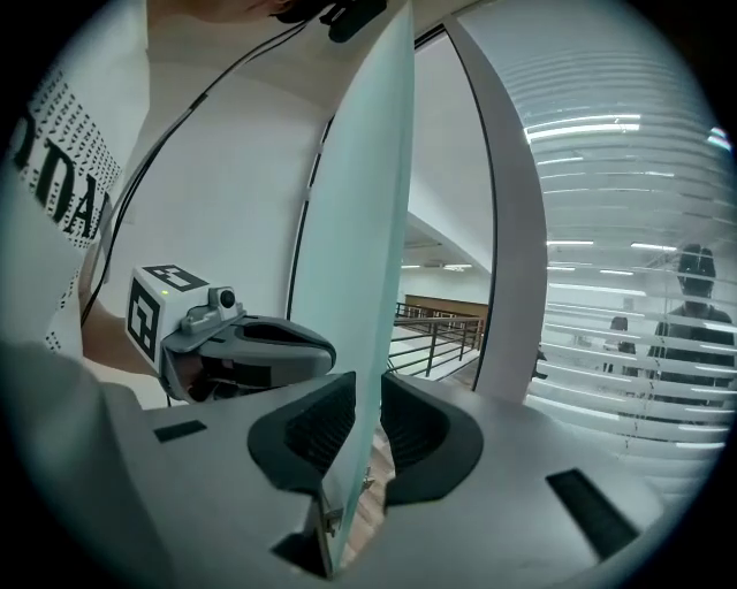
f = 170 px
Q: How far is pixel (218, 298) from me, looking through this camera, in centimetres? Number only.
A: 13.3
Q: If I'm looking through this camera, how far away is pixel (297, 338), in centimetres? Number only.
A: 15.0
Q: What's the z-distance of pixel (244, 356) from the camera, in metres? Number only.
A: 0.106
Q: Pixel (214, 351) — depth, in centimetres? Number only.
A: 9.9
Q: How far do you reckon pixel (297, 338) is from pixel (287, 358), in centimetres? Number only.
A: 3.4
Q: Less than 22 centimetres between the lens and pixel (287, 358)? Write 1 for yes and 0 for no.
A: 1
